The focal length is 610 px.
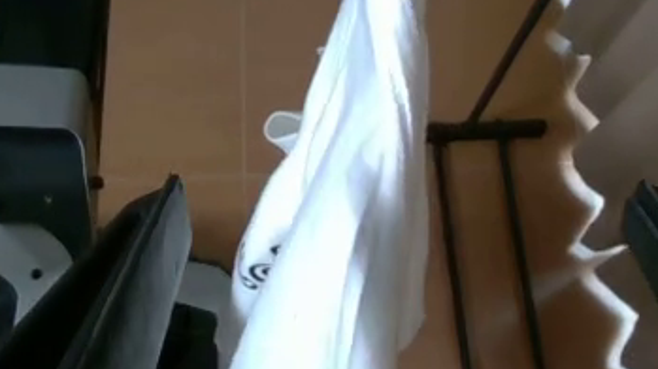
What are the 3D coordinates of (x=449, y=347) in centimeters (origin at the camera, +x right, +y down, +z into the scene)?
(25.3, 34.1, 122.6)

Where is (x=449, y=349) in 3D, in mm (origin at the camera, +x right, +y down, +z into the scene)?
(253, 345, 1226)

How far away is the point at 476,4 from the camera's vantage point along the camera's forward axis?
1.501 metres

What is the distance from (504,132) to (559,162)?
14.4 cm

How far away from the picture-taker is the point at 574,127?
4.598 ft

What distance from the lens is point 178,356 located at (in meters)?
1.052

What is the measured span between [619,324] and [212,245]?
0.885m

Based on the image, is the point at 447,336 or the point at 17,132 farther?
the point at 447,336

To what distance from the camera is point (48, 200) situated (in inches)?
17.42

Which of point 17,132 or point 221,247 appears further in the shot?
point 221,247

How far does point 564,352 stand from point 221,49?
101.9 cm

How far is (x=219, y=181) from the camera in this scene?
1.333 meters

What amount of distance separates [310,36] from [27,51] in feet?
3.466

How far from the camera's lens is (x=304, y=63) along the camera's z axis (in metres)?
1.443

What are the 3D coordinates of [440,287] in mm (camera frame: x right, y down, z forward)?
(240, 222, 1273)

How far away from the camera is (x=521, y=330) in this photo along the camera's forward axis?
1235 mm

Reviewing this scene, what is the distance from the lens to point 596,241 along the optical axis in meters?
1.304

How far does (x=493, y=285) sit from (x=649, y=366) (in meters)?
0.360

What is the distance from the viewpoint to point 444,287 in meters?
1.271

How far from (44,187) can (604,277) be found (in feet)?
3.849

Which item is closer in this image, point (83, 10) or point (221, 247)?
point (83, 10)
